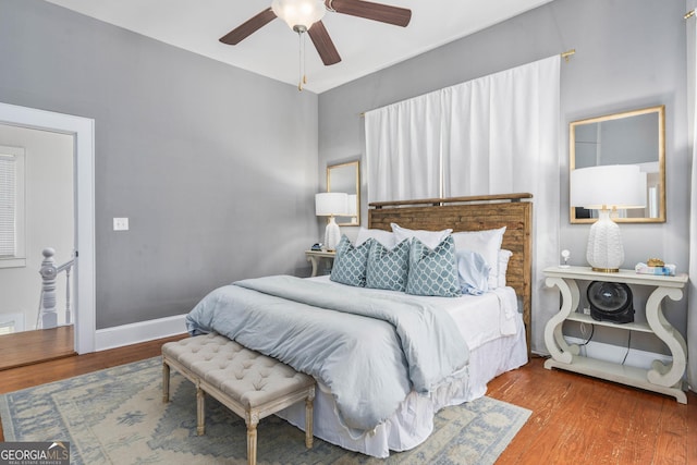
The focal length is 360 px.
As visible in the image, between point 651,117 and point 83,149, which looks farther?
point 83,149

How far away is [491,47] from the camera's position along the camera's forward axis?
346 centimetres

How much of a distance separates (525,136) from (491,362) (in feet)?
6.28

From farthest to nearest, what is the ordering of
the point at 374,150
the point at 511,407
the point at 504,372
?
the point at 374,150 → the point at 504,372 → the point at 511,407

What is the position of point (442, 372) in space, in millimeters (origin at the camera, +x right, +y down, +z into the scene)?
(501, 748, 1930)

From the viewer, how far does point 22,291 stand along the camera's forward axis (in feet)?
18.0

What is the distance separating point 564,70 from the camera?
301cm

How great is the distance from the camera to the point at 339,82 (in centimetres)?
484

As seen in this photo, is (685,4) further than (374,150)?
No

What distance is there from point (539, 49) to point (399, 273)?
2.32 meters

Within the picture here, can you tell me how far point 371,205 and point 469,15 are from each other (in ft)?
6.97

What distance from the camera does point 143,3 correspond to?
311 centimetres

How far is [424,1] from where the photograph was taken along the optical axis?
10.0 ft

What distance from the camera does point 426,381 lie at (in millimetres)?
1786

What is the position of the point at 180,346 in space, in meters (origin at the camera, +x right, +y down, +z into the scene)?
(-1.04, 0.71, 2.24)

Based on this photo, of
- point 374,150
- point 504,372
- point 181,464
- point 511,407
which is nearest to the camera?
point 181,464

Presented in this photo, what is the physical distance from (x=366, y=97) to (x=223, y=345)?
138 inches

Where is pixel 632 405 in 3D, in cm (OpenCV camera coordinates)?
(179, 109, 229)

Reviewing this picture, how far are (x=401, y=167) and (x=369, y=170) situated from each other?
49 centimetres

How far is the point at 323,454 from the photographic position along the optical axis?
182cm

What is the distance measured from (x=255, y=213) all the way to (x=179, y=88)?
1.62 m

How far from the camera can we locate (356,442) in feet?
5.95

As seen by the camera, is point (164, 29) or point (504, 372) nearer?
point (504, 372)
